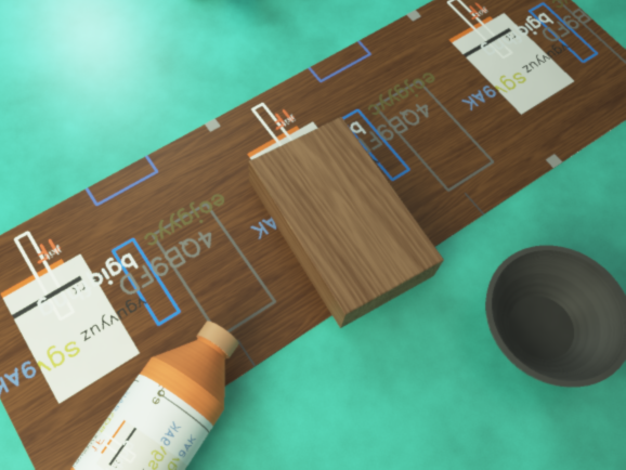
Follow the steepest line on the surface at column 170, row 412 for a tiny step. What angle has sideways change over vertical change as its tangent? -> 76°
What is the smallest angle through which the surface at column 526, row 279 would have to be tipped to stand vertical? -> 40°
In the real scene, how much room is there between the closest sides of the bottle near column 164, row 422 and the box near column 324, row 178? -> 8.2 centimetres
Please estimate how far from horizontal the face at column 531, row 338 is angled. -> 0°
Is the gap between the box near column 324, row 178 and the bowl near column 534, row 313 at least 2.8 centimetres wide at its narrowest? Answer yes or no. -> Yes
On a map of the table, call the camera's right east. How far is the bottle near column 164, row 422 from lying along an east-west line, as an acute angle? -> 59°
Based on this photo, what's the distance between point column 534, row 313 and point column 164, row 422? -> 31.5 centimetres
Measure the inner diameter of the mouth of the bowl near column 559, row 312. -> 10.5 centimetres
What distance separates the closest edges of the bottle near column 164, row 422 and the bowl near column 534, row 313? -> 19.2 centimetres
